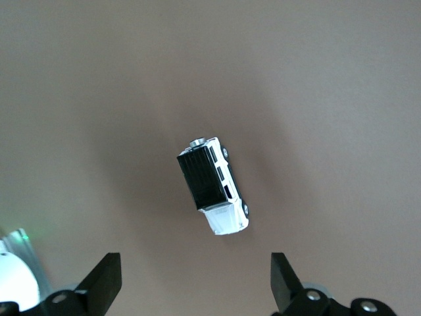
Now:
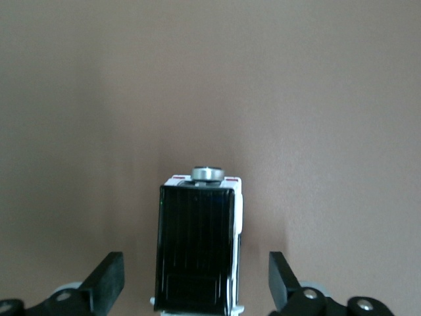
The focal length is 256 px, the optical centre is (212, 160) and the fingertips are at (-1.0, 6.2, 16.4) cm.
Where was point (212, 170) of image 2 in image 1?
[198, 140]
